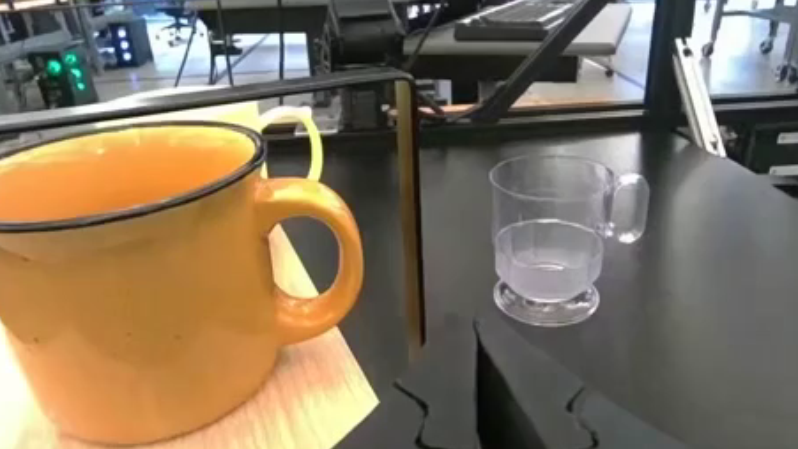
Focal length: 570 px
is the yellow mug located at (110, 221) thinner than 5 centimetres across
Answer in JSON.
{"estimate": false}

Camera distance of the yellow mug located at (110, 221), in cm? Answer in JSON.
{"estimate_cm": 17.1}

